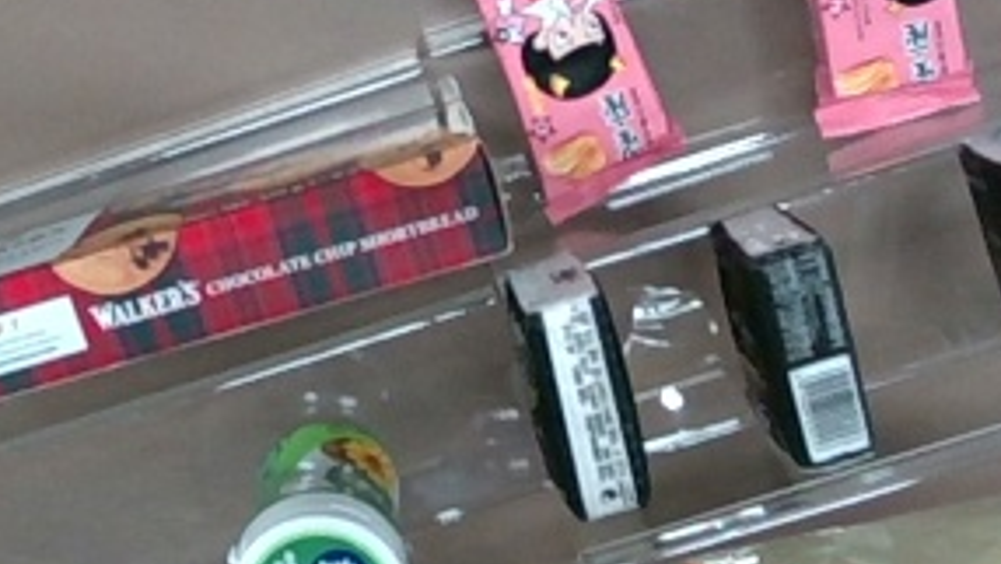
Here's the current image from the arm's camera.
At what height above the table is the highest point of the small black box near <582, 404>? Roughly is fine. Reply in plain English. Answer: The top of the small black box near <582, 404> is 6 in above the table.
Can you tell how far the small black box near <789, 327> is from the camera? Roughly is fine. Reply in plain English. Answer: The range from the camera to the small black box near <789, 327> is 16 in.
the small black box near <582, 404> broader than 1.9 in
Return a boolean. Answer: False
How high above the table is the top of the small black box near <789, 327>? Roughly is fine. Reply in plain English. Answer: The top of the small black box near <789, 327> is 6 in above the table.
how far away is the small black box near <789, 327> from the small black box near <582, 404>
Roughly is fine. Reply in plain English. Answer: Measured in 3D, the distance from the small black box near <582, 404> to the small black box near <789, 327> is 3 in.
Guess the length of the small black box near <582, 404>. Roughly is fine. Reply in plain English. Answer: Taking its longest dimension, the small black box near <582, 404> measures about 3 in.
